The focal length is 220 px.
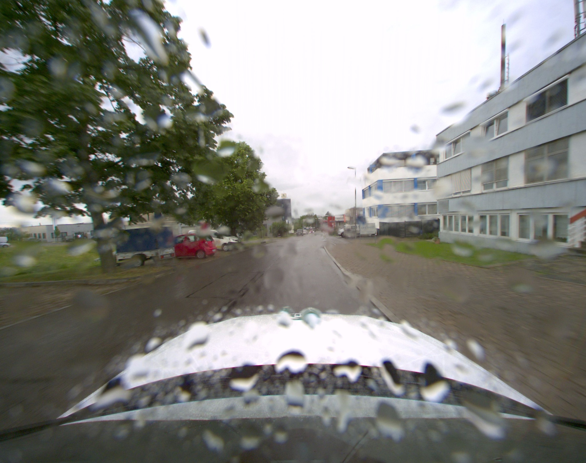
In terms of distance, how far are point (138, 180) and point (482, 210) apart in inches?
830

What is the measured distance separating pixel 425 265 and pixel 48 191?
516 inches

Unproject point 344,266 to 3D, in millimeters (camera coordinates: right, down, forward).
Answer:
(1934, 1457, 8973)

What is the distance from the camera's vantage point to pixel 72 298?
17.4 feet

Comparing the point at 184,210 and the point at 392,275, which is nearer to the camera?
the point at 392,275

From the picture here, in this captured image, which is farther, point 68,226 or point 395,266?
point 68,226

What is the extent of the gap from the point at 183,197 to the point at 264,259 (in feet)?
16.8

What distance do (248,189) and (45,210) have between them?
34.6 feet

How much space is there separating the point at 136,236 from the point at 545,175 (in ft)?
73.5

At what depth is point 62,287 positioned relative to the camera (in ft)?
21.4

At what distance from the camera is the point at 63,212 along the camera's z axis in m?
8.23

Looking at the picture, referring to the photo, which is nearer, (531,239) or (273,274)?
(273,274)

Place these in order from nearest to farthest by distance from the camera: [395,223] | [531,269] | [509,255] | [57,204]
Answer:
[531,269], [57,204], [509,255], [395,223]

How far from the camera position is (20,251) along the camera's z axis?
3987cm

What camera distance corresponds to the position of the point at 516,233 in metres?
13.0

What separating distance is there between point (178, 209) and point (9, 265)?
685 cm

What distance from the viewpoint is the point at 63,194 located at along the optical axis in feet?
27.0

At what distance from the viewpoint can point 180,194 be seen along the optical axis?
35.9 ft

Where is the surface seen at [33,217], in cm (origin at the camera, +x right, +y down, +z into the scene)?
(-879, -43, 732)

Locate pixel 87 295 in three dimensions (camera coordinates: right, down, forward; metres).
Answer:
(-5.25, 1.62, 5.50)

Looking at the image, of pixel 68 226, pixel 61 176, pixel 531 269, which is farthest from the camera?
pixel 68 226

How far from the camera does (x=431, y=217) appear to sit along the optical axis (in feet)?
93.2

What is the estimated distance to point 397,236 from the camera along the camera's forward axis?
25.4m
